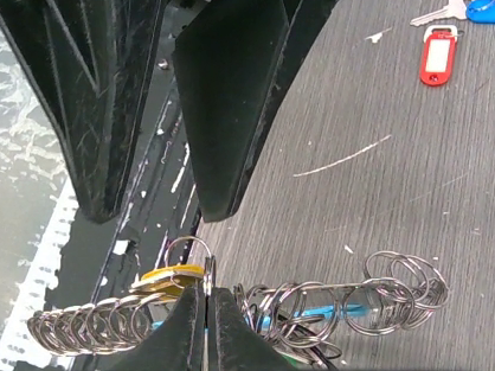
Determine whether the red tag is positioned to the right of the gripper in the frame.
yes

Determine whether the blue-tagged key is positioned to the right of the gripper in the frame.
yes

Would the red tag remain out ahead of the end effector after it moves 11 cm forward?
yes

